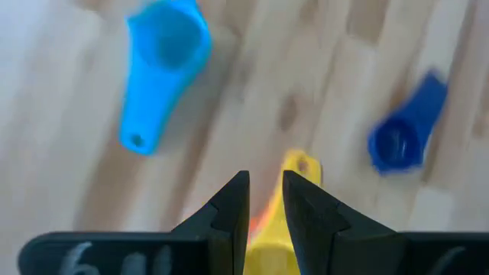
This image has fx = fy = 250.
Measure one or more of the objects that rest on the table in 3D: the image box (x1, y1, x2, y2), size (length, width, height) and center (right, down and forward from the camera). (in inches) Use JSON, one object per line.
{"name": "dark blue measuring spoon", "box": [368, 71, 448, 174], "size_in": [4.8, 2.1, 0.9], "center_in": [6.6, -0.4, 9.7]}

